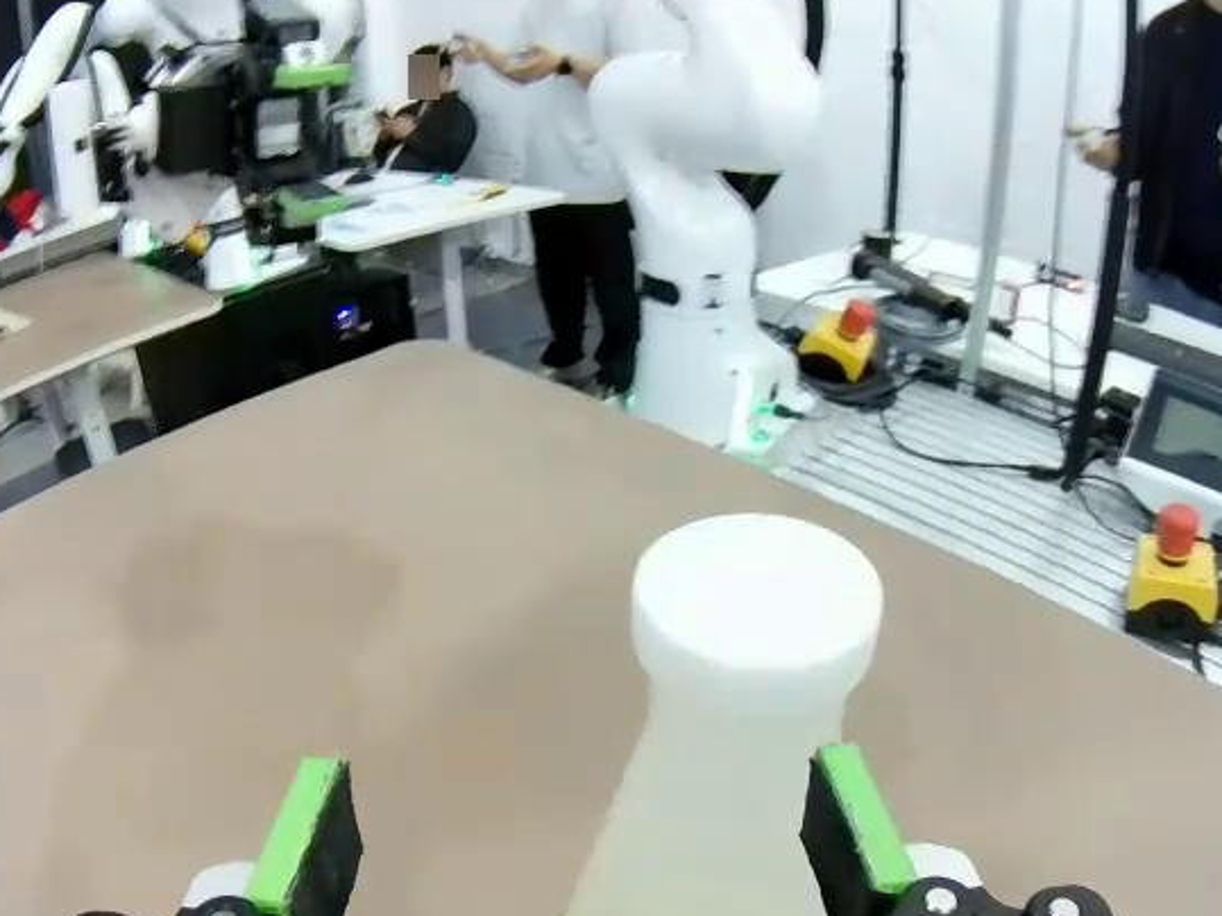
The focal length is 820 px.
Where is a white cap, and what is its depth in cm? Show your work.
Position in the image: (756, 606)
Edges: (636, 584), (875, 638)
Span in pixels = √((875 − 636)² + (638 − 584)²) = 245 px
Physical span ≈ 4.8 cm
Depth = focal length × physical span ÷ span in pixels = 820 × 4.8 ÷ 245 = 16.1 cm
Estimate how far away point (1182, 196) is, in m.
1.105
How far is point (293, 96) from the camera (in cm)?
34.0
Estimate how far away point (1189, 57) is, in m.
0.966
